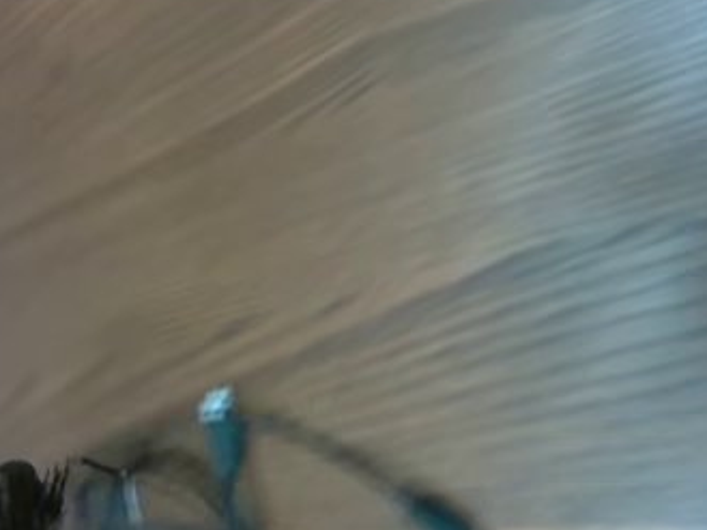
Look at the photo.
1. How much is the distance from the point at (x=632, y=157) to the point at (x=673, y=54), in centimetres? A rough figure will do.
~4 cm
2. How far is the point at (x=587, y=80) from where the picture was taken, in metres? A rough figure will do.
~0.25 m
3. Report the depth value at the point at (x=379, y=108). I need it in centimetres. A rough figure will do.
~29 cm
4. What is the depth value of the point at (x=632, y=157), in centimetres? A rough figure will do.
~24 cm
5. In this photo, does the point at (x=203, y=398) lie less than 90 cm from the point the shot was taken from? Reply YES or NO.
YES
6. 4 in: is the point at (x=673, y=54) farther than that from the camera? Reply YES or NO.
YES
